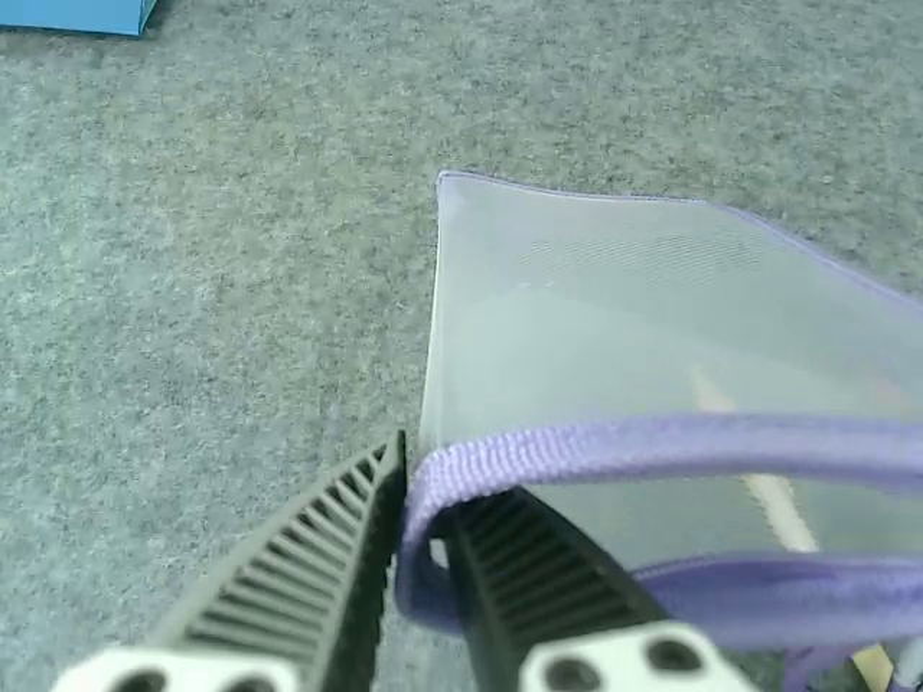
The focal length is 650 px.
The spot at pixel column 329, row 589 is 16.8 cm above the tabletop.
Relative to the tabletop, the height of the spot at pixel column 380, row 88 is 0.0 cm.
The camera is 25.7 cm above the tabletop.
